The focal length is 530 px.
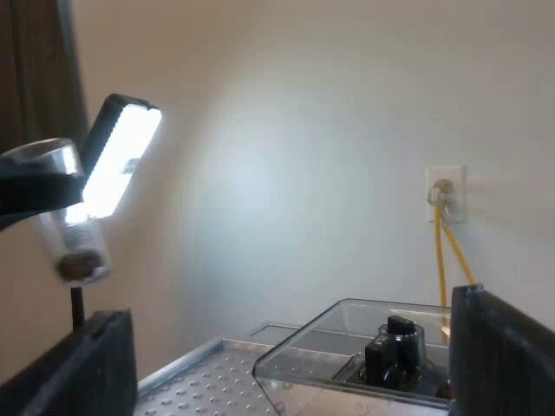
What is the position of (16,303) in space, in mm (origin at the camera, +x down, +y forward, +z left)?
(299, 1848, 931)

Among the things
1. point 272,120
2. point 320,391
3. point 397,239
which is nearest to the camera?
point 320,391

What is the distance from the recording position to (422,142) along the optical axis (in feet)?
3.71

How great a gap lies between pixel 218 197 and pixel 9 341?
105.6 cm

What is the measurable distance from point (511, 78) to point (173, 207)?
0.89 m

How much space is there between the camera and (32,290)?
1801 millimetres

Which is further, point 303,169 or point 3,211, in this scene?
point 303,169

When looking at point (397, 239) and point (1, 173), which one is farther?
point (397, 239)

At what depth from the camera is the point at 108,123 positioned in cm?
111.8

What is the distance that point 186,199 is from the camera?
4.739 feet

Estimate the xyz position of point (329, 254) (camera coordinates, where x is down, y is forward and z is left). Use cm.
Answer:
(8.7, 124.8, -10.3)

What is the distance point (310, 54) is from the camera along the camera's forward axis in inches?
48.73

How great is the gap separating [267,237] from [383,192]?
0.32 metres

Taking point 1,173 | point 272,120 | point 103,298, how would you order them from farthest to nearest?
point 103,298 → point 272,120 → point 1,173

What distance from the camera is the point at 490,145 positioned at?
1.07 meters

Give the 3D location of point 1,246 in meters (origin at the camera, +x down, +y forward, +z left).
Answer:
(0.102, 1.869, 0.993)

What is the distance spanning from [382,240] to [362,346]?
2.497 ft

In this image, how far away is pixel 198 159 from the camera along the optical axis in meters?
1.42

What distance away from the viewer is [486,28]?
1061mm

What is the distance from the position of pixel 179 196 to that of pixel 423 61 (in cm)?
72.4

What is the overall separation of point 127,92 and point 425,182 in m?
0.89

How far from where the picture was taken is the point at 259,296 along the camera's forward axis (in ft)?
4.42

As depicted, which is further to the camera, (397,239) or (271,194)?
(271,194)
